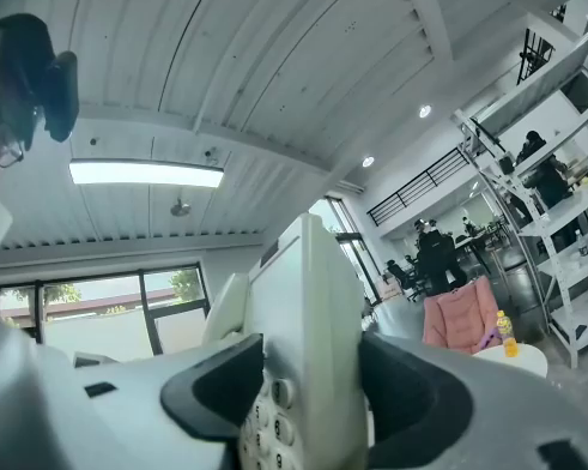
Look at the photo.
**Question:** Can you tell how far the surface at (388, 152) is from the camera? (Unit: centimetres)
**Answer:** Roughly 666.2 centimetres.

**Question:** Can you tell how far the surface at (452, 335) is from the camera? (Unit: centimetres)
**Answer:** Roughly 108.1 centimetres.

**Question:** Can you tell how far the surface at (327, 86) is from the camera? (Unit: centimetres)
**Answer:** Roughly 139.2 centimetres.

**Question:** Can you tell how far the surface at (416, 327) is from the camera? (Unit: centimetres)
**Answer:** Roughly 238.9 centimetres.

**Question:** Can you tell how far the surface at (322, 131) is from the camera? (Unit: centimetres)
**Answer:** Roughly 188.5 centimetres.

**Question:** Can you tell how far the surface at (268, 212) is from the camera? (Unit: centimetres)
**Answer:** Roughly 305.4 centimetres.

